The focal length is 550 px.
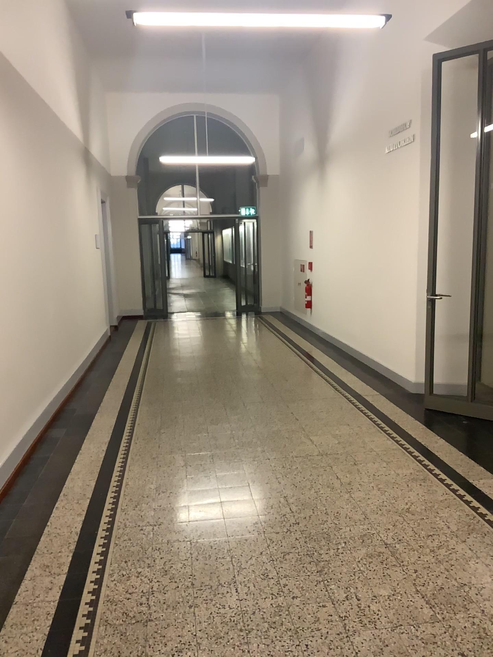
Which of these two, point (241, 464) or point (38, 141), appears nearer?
point (241, 464)

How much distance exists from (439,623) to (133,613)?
1277 mm

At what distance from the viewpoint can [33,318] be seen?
4434 millimetres

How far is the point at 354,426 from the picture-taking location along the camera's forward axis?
4.58 meters

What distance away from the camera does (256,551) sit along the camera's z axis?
2.77m

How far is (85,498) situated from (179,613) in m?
1.29

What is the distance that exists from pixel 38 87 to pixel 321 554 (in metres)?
4.39

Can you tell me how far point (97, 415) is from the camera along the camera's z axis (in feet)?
16.1

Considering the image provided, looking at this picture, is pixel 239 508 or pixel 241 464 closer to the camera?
pixel 239 508

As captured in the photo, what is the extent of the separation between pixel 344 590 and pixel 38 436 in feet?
9.35

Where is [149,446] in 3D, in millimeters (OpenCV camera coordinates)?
(-744, 966, 4223)

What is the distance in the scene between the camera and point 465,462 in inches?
148

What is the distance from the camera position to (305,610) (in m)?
2.34

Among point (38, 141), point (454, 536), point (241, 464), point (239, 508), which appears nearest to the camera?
point (454, 536)

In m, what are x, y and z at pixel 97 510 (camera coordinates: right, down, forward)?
(-0.87, 1.12, 3.24)

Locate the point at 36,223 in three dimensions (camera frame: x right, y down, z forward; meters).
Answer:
(-1.77, -0.83, 4.62)

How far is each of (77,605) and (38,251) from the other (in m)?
3.10

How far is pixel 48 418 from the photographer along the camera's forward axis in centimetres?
476

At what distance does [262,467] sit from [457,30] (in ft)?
12.9

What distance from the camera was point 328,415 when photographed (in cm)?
486

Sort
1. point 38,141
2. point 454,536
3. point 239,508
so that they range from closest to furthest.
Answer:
point 454,536 < point 239,508 < point 38,141

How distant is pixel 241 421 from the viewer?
189 inches
